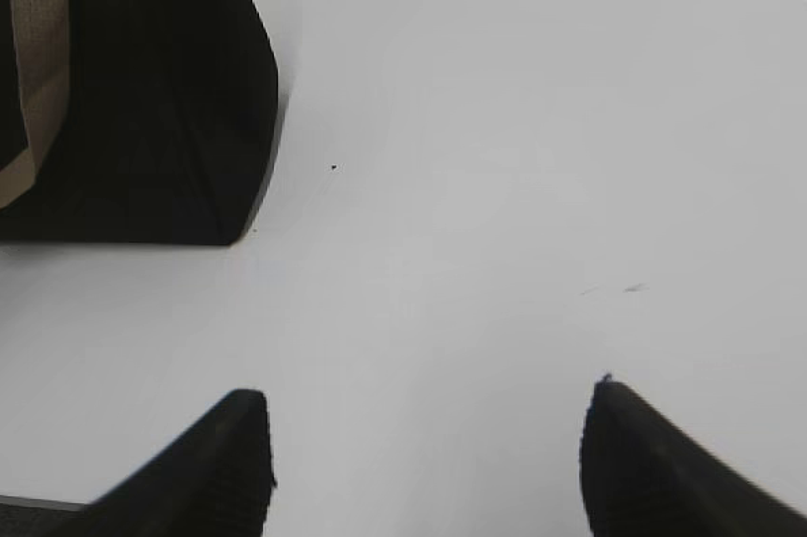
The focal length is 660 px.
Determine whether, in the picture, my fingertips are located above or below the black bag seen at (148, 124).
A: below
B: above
A
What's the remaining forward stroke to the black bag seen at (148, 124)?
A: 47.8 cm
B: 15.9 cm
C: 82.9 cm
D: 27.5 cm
D
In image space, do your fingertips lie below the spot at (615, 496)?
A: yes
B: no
B
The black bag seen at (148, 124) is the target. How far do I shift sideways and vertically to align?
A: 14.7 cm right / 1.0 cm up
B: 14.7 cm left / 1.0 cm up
B
